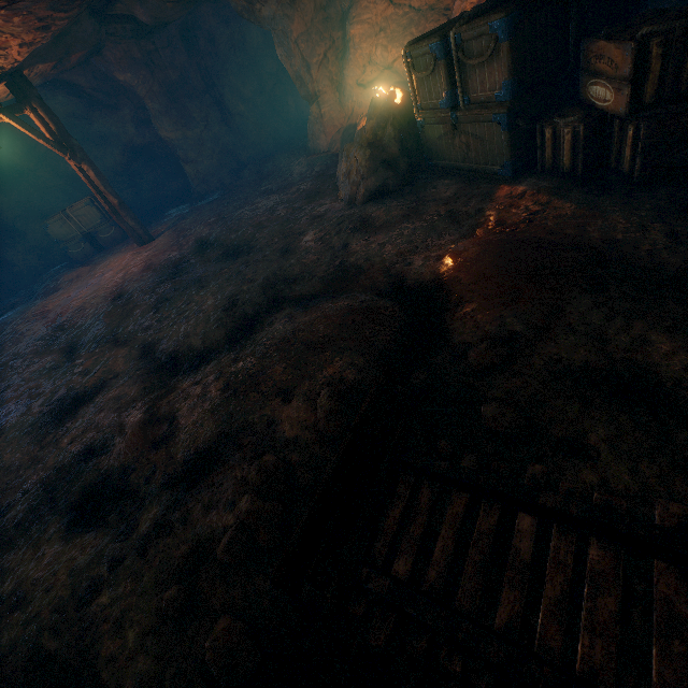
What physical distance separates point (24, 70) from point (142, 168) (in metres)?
6.29

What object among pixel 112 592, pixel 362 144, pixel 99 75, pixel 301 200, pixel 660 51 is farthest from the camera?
pixel 99 75

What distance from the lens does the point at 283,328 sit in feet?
13.5

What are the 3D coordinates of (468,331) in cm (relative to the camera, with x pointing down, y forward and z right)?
(-11, 294, 106)

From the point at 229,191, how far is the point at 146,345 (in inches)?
361

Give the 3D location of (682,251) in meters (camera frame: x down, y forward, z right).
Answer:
(-0.74, 2.75, 2.70)

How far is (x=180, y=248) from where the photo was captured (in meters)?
9.18

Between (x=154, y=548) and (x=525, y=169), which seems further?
(x=525, y=169)

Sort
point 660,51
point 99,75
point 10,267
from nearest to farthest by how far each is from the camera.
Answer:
1. point 660,51
2. point 99,75
3. point 10,267

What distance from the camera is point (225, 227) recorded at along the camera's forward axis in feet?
28.1

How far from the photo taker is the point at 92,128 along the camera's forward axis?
14.1m

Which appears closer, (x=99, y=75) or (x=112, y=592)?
(x=112, y=592)

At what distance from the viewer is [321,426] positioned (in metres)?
2.65

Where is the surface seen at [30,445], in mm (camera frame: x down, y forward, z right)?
(1329, 4500, -4099)

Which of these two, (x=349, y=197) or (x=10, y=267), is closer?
(x=349, y=197)

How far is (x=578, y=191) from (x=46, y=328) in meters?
10.8

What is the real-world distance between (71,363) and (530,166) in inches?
318

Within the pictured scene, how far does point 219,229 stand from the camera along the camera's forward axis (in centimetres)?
869

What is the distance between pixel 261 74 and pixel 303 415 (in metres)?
18.3

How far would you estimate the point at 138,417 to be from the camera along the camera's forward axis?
382cm

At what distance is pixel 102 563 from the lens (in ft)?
8.50

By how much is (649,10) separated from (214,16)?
47.9ft

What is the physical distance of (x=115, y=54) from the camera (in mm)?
10812
